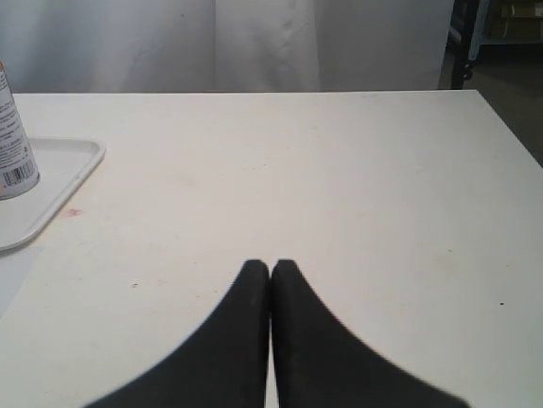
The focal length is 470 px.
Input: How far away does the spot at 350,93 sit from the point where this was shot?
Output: 70.0 centimeters.
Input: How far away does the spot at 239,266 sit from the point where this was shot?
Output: 39.0 centimeters.
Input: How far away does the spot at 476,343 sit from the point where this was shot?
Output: 32.8 centimeters.
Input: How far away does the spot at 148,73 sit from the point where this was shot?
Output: 91.2 centimeters.
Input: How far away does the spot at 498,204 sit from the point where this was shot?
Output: 45.9 centimeters.
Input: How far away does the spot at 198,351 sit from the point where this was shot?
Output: 7.4 centimeters.
